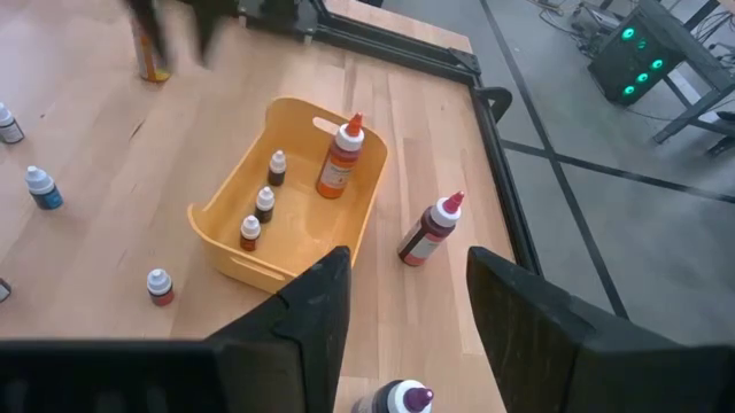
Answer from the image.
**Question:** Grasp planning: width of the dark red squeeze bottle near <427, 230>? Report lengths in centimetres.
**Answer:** 3.3 centimetres

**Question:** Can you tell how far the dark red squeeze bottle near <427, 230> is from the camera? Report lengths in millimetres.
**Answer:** 383 millimetres

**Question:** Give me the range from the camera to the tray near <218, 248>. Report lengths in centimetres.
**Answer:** 30.1 centimetres

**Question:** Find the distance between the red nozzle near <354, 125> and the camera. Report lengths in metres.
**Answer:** 0.379 metres

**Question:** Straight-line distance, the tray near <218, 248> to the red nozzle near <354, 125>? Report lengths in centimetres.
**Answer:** 17.6 centimetres

